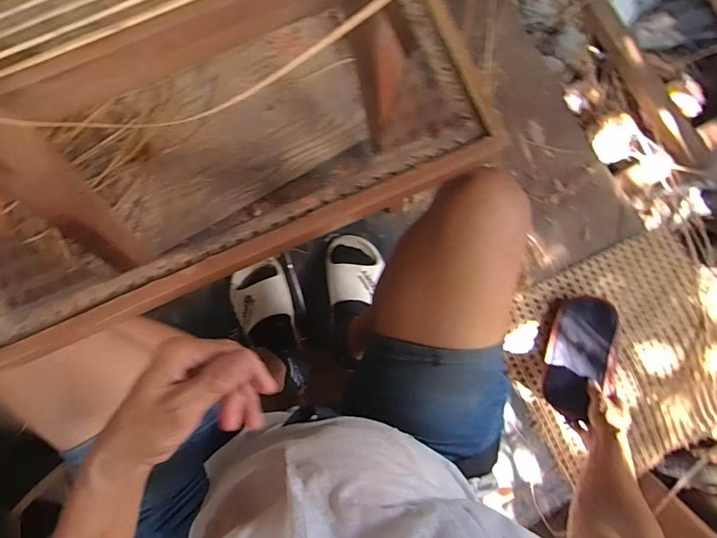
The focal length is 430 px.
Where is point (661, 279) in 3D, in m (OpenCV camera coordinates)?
(0.599, 0.021, 0.891)

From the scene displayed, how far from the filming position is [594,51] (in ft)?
3.486

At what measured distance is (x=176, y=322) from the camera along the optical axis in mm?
807

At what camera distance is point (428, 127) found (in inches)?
15.06

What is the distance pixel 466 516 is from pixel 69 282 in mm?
382

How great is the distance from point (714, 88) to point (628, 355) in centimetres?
73.6

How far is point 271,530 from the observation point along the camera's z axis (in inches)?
12.57

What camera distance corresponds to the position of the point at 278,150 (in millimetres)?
816

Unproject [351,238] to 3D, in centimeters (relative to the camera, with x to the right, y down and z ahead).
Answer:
(-1.4, -5.7, 82.0)

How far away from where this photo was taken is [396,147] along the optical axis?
381 mm

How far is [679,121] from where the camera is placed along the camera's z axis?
3.281 ft

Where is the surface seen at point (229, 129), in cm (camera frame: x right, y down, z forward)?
(-24.9, -26.7, 82.1)

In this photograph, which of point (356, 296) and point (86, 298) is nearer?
point (86, 298)

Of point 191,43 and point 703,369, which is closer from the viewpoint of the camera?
point 191,43

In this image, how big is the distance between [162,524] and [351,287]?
451mm

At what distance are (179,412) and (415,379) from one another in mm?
264

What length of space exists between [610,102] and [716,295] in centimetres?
49.5

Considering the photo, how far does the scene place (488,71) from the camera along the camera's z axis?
2.703 feet

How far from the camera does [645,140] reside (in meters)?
0.983

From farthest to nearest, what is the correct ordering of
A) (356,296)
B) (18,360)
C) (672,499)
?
(672,499), (356,296), (18,360)

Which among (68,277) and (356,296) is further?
(356,296)

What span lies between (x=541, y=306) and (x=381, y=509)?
2.073 feet

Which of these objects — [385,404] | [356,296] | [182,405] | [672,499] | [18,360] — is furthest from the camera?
[672,499]
